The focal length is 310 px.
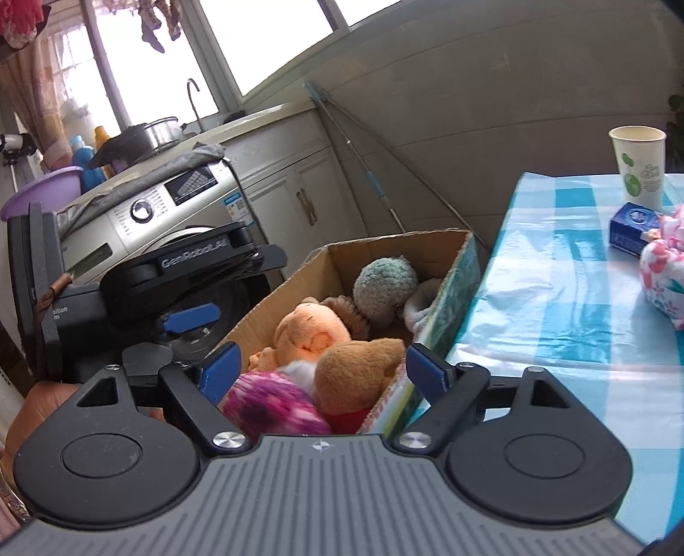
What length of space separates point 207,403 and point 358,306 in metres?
0.30

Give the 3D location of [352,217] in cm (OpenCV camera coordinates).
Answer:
(11.6, -21.0, 131.4)

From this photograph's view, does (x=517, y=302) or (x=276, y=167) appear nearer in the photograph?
(x=517, y=302)

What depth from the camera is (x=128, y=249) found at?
0.65 m

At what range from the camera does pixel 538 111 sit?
2.161ft

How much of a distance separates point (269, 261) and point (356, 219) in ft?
3.84

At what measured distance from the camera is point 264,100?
1321 millimetres

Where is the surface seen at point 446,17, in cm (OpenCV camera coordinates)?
(36.2, -73.7, 66.0)

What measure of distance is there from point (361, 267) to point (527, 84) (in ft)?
2.49

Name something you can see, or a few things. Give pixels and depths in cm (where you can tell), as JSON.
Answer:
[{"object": "tan plush toy", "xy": [359, 372], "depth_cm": 21.6}, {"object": "small blue carton", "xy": [632, 226]}, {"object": "fuzzy magenta-and-pink knitted soft ball", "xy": [269, 406]}, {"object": "white paper cup", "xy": [639, 164]}, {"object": "open brown cardboard box", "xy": [384, 243], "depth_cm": 38.9}]

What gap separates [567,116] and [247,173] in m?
1.00

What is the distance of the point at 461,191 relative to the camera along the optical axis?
980 mm

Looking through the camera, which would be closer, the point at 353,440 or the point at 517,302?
the point at 353,440

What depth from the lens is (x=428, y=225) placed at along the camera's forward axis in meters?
1.13

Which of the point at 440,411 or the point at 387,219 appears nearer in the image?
the point at 440,411

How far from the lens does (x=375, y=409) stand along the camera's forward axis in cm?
17.7

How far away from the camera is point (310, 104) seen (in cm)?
113.2

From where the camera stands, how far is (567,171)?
27.19 inches
